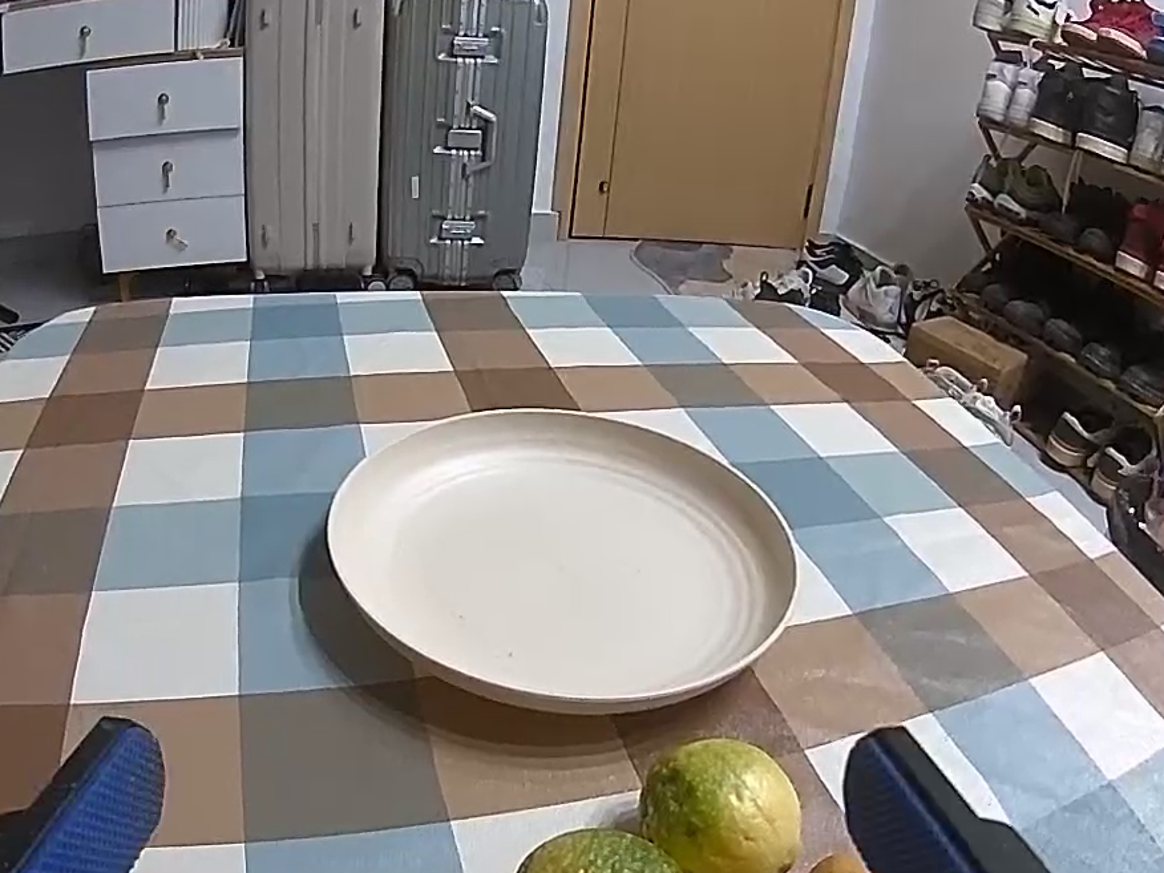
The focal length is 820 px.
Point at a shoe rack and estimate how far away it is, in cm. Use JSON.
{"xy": [1065, 168], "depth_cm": 161.3}
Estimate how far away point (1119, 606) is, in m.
0.394
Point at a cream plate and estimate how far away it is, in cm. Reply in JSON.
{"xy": [548, 558], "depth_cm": 39.6}
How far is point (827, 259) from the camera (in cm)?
259.2
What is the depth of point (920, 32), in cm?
232.0
